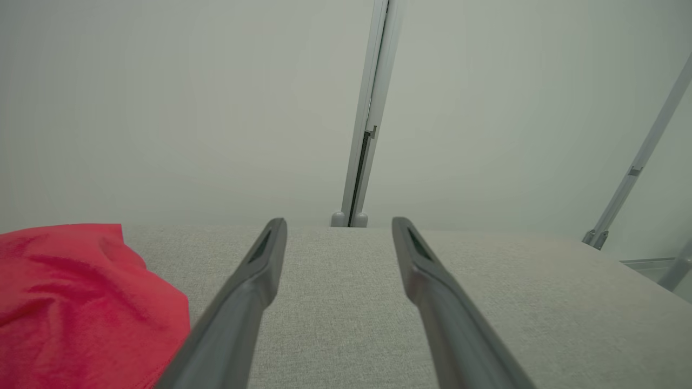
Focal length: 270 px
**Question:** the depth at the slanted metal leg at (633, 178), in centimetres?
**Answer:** 92.6 cm.

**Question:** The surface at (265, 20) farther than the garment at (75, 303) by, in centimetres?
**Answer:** 37.7 cm.

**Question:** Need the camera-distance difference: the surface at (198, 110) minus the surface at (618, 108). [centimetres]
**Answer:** -21.2 cm.

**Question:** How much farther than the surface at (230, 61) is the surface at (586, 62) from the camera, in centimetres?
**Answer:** 15.9 cm.

